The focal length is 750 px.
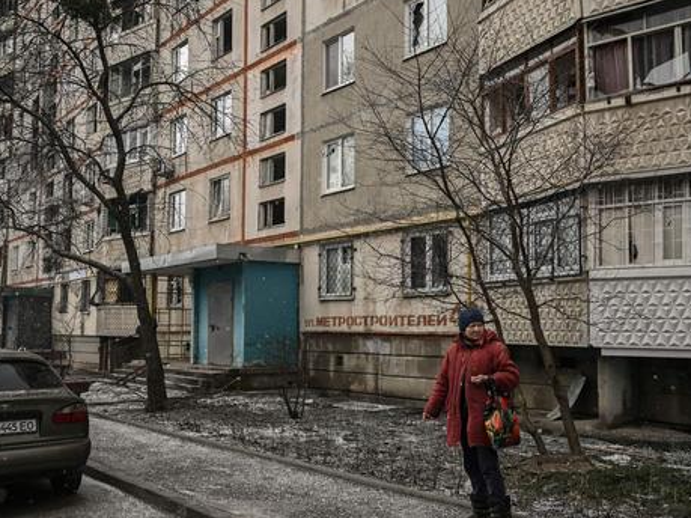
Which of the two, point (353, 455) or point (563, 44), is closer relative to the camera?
point (353, 455)

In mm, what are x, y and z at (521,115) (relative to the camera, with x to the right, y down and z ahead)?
(2041, -1665, 8576)

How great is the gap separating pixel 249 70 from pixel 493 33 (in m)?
11.1

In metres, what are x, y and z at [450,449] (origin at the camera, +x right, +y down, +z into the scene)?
(1.35, 2.44, 9.52)

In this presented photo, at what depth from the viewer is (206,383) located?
18.3m

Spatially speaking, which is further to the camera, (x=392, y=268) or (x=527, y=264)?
(x=392, y=268)

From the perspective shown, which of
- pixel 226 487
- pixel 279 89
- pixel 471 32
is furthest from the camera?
pixel 279 89

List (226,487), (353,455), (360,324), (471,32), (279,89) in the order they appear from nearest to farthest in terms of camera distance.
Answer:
(226,487), (353,455), (471,32), (360,324), (279,89)

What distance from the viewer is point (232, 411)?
46.6 feet

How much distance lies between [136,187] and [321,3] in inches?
499

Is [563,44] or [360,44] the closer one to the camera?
[563,44]

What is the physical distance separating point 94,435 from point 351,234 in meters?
8.28

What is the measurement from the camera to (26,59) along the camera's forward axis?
1460 cm

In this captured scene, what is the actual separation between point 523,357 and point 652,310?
3.07m

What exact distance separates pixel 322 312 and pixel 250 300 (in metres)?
1.92

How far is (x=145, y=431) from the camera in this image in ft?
38.7

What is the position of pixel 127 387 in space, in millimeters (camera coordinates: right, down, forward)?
(-5886, 3481, 20500)

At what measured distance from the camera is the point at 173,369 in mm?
20361

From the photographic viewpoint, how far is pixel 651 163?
10653mm

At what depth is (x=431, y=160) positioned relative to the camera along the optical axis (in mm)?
9979

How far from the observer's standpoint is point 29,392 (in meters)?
7.26

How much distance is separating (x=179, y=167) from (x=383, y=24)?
37.0 feet

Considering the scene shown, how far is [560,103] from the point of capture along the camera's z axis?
1184 centimetres
